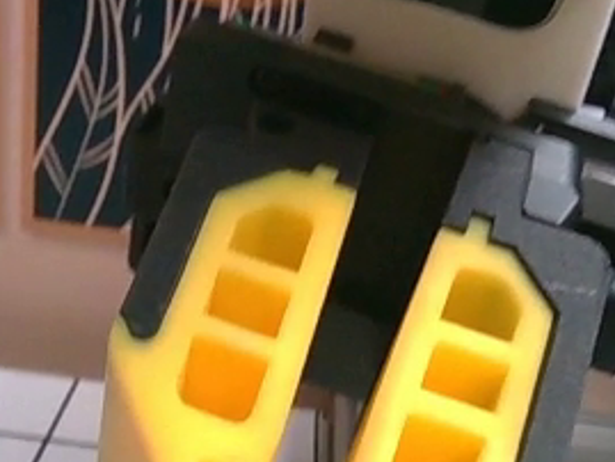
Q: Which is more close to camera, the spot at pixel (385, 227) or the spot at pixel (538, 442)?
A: the spot at pixel (538, 442)
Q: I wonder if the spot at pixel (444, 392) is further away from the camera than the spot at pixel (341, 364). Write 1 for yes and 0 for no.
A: 0
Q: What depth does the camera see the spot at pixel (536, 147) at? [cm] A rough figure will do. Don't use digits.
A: fifteen centimetres
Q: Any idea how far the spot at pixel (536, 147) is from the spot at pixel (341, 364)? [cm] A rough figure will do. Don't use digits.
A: six centimetres
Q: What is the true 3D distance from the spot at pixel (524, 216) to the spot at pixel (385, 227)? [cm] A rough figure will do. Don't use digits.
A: three centimetres
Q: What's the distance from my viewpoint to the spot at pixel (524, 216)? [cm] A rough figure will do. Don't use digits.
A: fourteen centimetres
